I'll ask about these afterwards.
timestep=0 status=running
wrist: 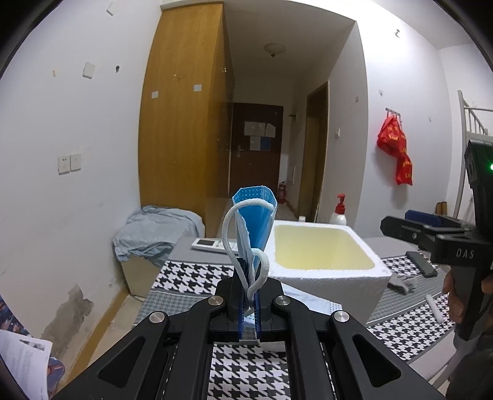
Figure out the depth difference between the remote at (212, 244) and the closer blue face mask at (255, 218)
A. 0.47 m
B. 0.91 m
A
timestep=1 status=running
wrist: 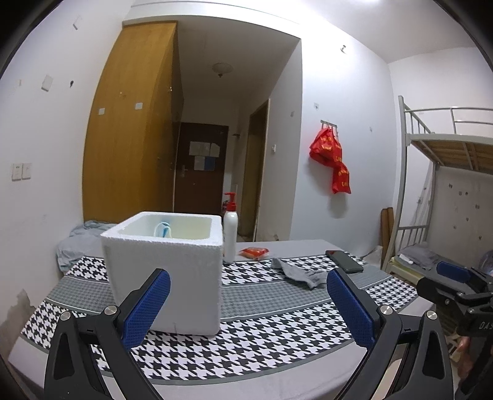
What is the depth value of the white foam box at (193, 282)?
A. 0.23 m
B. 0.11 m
A
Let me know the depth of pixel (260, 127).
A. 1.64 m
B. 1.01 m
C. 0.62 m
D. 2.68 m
D
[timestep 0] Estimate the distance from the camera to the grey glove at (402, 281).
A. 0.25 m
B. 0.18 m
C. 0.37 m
C
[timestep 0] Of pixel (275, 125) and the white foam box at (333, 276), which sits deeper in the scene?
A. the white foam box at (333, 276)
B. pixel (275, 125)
B
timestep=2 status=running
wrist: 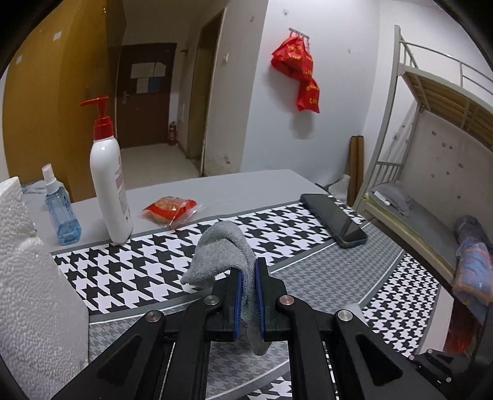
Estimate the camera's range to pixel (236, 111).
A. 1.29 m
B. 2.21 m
A
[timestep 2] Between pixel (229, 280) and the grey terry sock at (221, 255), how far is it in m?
0.03 m
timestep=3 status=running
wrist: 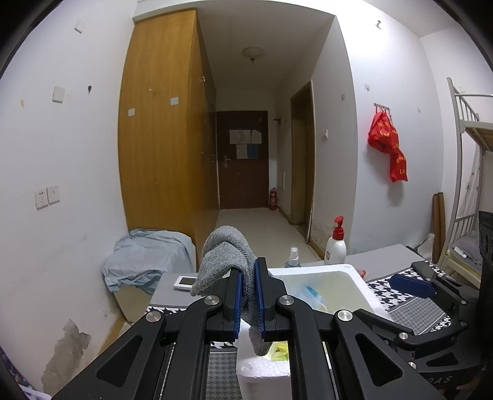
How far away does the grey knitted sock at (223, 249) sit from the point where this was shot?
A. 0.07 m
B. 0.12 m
B
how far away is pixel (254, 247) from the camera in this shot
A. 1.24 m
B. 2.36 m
B
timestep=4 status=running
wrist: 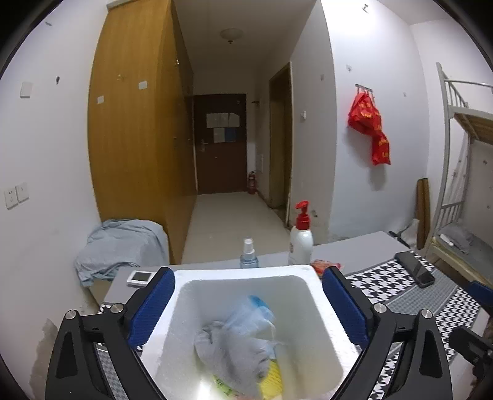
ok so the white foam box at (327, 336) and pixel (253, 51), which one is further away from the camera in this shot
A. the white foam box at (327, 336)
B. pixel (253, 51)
B
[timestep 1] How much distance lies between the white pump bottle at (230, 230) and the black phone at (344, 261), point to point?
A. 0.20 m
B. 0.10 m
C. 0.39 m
C
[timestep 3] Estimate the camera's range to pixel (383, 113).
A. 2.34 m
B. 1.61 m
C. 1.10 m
C
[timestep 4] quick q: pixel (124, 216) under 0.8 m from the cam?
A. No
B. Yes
A
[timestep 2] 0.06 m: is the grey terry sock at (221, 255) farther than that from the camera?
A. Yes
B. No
A
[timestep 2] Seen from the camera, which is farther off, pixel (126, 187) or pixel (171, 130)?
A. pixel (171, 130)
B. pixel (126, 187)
A
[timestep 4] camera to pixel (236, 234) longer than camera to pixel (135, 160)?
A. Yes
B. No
A
